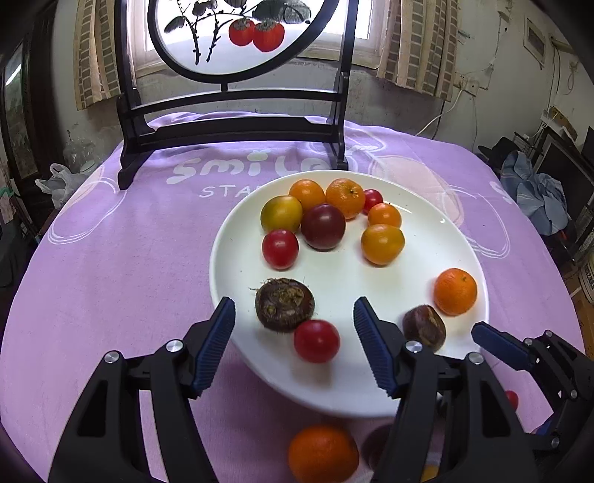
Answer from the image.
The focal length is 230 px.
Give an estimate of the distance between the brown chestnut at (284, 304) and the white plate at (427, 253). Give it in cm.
17.0cm
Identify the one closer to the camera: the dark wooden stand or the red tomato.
the red tomato
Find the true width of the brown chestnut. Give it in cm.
4.2cm
